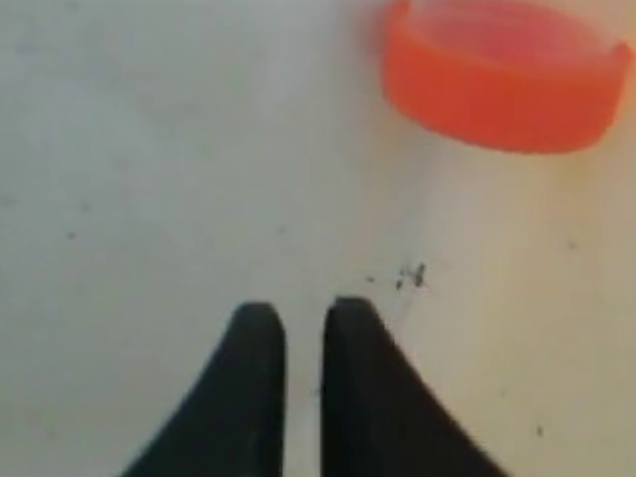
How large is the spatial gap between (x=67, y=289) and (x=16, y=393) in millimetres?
23

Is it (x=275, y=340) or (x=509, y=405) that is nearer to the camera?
(x=275, y=340)

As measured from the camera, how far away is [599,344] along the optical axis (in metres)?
0.146

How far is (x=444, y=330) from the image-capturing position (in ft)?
0.601

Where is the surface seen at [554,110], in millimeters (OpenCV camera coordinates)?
(31, -17, 127)

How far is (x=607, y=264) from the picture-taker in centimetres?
14.3

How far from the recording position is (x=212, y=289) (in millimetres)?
167

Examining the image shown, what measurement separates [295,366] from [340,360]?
0.079 metres

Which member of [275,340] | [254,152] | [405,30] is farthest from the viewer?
[254,152]

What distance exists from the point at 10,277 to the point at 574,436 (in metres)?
0.091

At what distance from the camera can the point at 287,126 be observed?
15.1 centimetres

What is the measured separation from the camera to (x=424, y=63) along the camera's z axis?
128 millimetres

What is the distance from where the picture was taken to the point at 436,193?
165 mm

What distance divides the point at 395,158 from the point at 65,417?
0.074m

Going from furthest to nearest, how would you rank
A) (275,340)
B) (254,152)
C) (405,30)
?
(254,152)
(405,30)
(275,340)

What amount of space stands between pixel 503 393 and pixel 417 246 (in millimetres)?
30

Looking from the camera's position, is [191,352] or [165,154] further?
[191,352]

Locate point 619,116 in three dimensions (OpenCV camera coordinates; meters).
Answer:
(0.043, -0.017, 0.138)

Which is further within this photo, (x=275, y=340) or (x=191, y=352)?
(x=191, y=352)

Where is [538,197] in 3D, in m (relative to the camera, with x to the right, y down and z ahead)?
(0.036, -0.007, 0.158)

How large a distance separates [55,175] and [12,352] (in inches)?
1.37

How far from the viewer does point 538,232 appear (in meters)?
0.160

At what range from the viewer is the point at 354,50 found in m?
0.145
